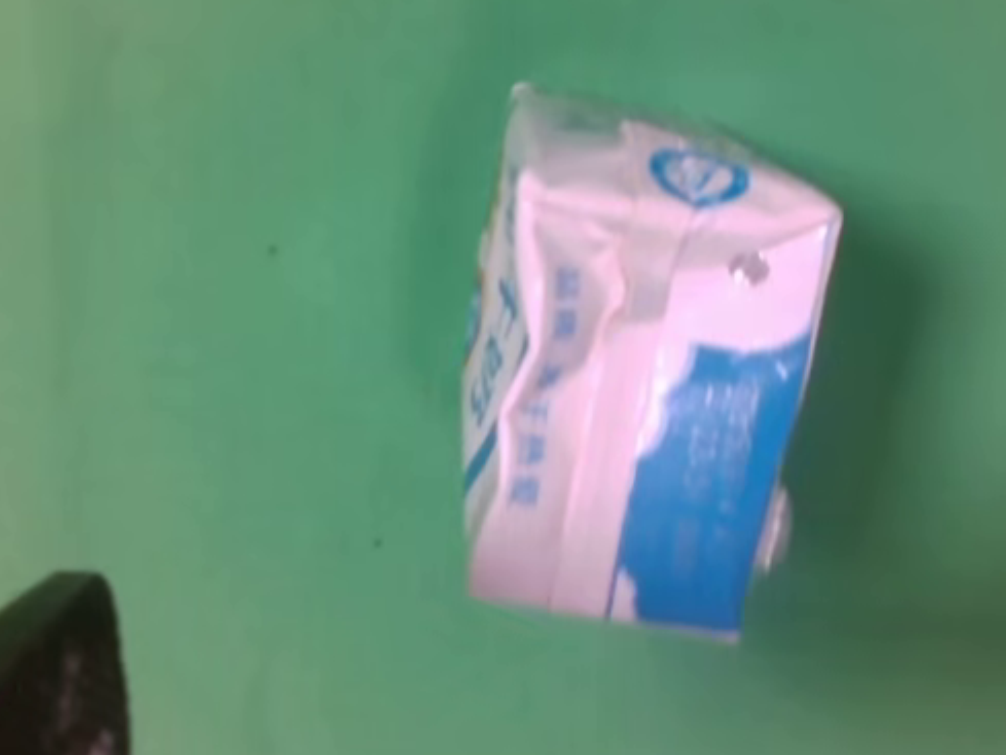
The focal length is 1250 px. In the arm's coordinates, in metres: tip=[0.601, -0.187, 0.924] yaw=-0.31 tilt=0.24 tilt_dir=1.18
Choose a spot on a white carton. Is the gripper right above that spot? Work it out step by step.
White carton: at (655, 264)
Where the gripper would land: (549, 458)
Gap right in the image ≈ 0.015 m
Gap up in the image ≈ 0.027 m
Image right, in the arm's axes = (cos(yaw), sin(yaw)) = (cos(-0.31), sin(-0.31)) = (0.952, -0.305)
Image up, in the arm's axes = (-sin(yaw), cos(yaw)) = (0.305, 0.952)
Move = gap right * image right + gap up * image up = 0.015 * (0.952, -0.305) + 0.027 * (0.305, 0.952) = (0.023, 0.021) m
Target = tip + move = (0.601, -0.187) + (0.023, 0.021) = (0.624, -0.166) m
Distance to move = sqrt(0.023^2 + 0.021^2) = 0.031 m
Lined up (within 0.02 m)? 0.031 >= 0.02, so no
